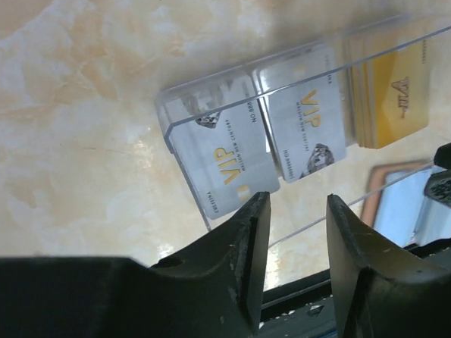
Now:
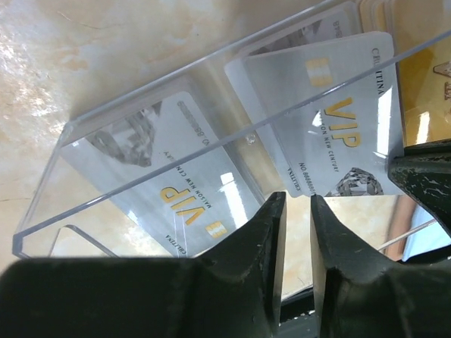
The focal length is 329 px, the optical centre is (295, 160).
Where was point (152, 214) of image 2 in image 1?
[204, 169]
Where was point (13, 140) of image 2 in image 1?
[119, 100]
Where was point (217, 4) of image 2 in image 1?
[269, 30]
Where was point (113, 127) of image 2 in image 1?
[200, 93]
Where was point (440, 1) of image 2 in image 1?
[395, 44]
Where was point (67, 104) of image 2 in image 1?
[162, 80]
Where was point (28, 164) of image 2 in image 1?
[121, 120]
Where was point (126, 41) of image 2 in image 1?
[213, 43]
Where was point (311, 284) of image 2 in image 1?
[295, 279]
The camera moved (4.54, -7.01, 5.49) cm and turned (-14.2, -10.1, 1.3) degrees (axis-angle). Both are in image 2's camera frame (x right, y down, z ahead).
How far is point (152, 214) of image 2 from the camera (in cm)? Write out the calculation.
Match in image 1: (204, 169)
Lens distortion: small
Corrected for the turn = (204, 169) rotated by (14.2, 10.1, -1.3) degrees = (262, 89)
Shift in y = 89 - 214 = -125 px
Pixels from centre = 89 - 160 = -71 px
Depth = (focal length * move down - pixels from centre * move ahead) / shift = (329 * (-7.01) - (-71) * 5.49) / (-125) = (-2306.29 - (-389.79)) / (-125) = -1916.5 / (-125) = 15.3 cm
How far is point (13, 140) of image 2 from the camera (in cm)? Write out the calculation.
Match in image 1: (119, 100)
Lens distortion: too large to triangulate
Depth by eye ≈ 13.0 cm
